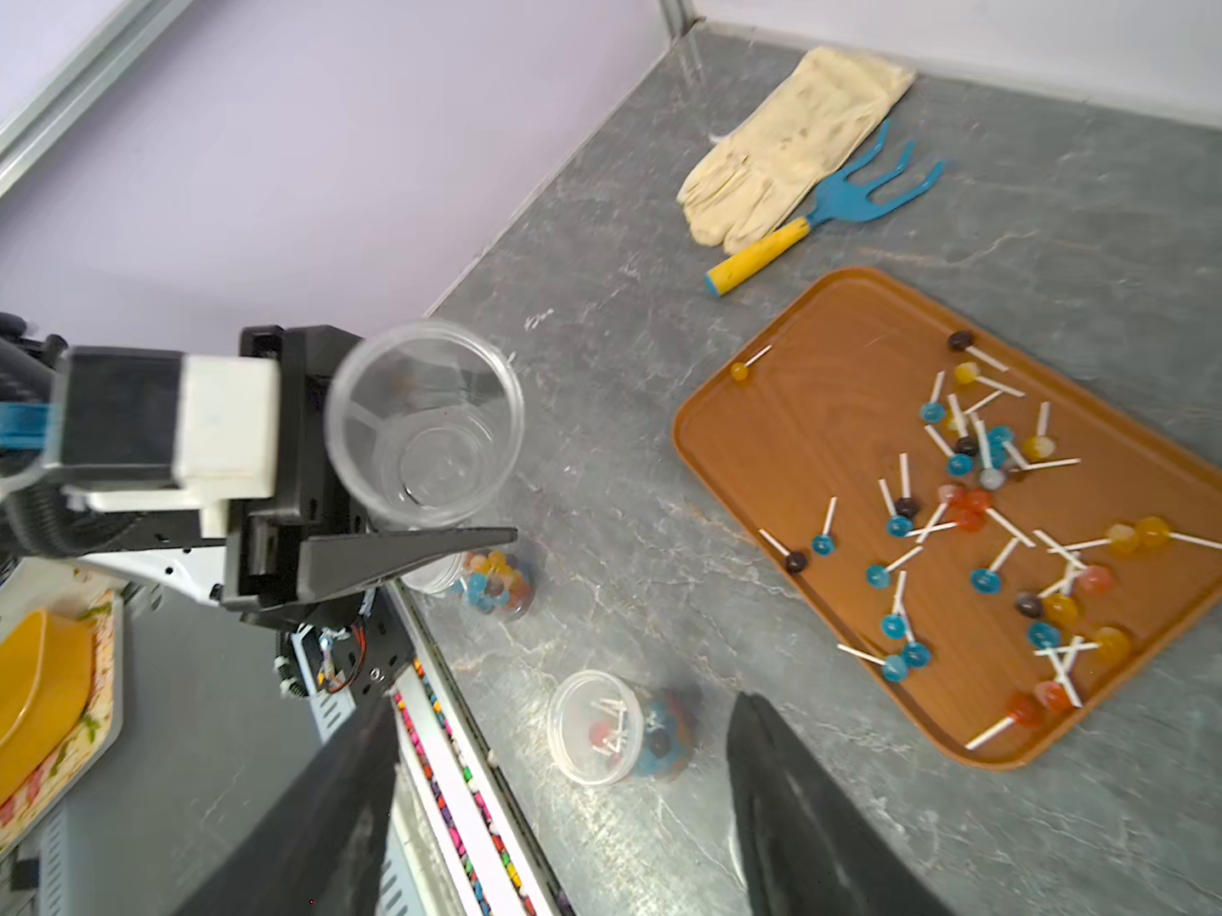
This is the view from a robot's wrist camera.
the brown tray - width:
22.3 cm
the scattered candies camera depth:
37.3 cm
